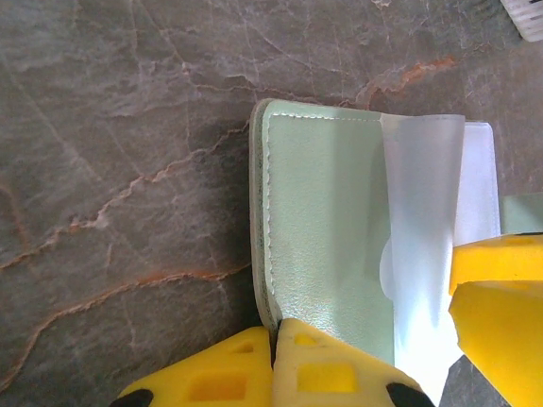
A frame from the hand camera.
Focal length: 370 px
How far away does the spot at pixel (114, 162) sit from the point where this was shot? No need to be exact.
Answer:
roughly 0.07 metres
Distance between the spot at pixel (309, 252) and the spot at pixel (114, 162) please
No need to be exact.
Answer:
roughly 0.05 metres
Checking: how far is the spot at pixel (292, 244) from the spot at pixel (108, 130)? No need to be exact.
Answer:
roughly 0.05 metres
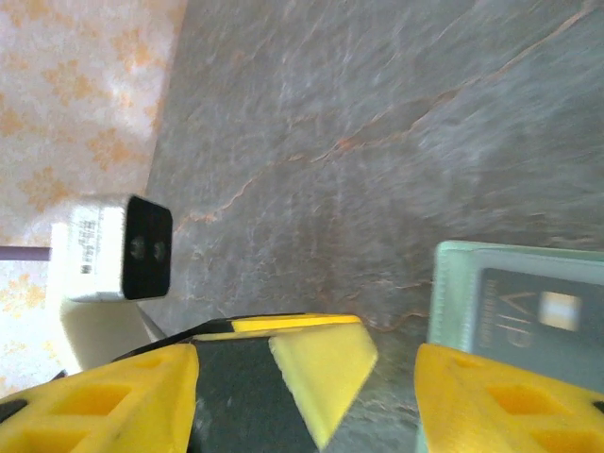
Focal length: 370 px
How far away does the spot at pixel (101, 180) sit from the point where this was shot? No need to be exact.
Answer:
roughly 0.51 metres
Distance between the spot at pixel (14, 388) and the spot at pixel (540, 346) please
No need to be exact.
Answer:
roughly 0.62 metres
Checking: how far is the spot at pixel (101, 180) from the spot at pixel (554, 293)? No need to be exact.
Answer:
roughly 0.54 metres
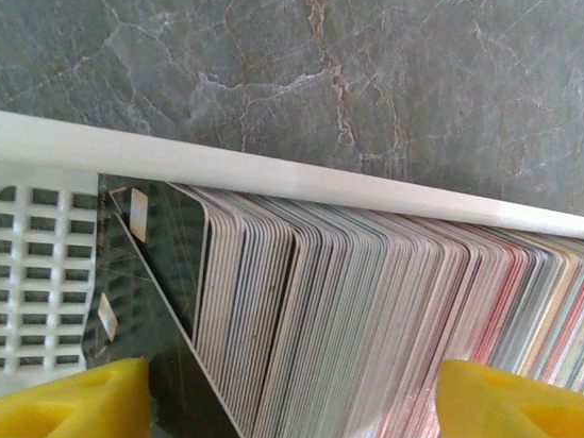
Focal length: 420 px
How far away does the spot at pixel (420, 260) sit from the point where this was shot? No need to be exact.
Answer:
roughly 0.10 metres
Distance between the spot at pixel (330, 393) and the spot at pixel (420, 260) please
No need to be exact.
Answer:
roughly 0.04 metres
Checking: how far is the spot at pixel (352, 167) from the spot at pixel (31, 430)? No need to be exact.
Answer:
roughly 0.12 metres
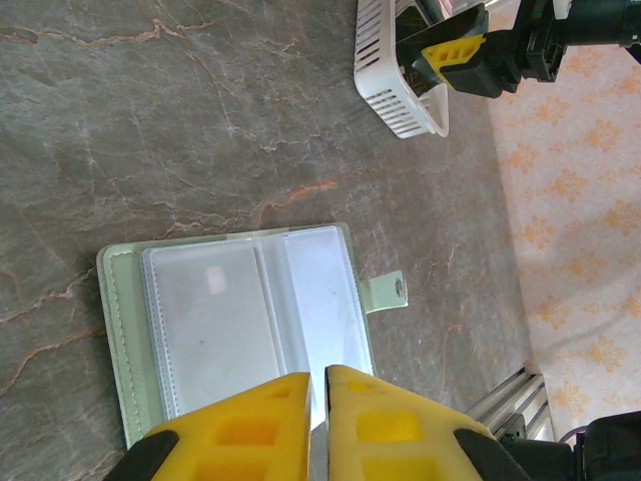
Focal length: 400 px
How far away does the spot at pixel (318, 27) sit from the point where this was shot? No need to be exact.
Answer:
roughly 0.29 metres
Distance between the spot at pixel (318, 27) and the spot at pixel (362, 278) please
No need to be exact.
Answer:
roughly 0.18 metres
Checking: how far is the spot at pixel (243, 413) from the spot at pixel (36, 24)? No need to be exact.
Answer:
roughly 0.15 metres
